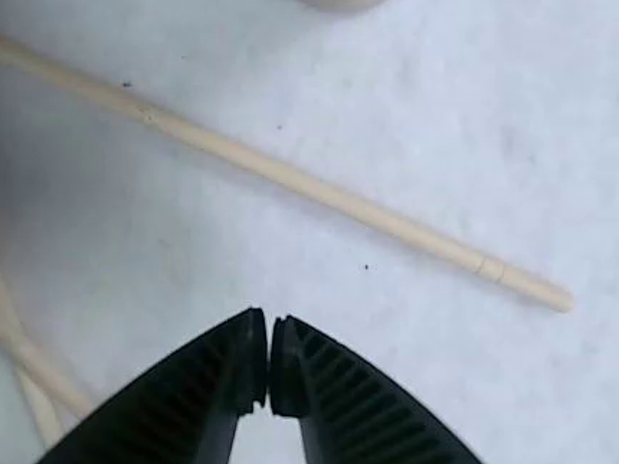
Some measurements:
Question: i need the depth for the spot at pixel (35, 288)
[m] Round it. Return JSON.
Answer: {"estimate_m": 0.17}

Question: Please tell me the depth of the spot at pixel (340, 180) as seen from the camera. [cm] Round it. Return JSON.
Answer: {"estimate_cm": 17}

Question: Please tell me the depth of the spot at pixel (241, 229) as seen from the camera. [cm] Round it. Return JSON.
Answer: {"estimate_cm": 17}

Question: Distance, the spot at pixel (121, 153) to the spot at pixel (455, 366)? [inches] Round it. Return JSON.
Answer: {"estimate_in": 4}

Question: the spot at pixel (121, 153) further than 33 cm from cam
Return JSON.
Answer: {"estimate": false}

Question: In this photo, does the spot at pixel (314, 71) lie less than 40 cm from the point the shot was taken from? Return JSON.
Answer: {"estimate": true}

